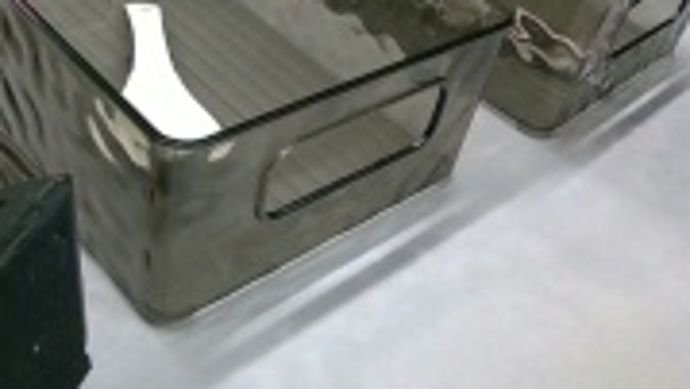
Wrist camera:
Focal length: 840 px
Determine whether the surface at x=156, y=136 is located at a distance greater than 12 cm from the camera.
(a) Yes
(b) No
(a)
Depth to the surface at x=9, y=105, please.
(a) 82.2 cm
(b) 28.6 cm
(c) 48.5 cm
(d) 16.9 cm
(b)
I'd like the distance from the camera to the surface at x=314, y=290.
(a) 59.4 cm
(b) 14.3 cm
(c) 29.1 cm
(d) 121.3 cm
(c)
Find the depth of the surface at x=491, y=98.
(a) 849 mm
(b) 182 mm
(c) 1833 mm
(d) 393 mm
(d)
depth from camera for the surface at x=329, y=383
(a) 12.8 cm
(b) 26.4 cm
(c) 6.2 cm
(b)
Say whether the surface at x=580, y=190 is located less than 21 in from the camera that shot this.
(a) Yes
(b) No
(a)
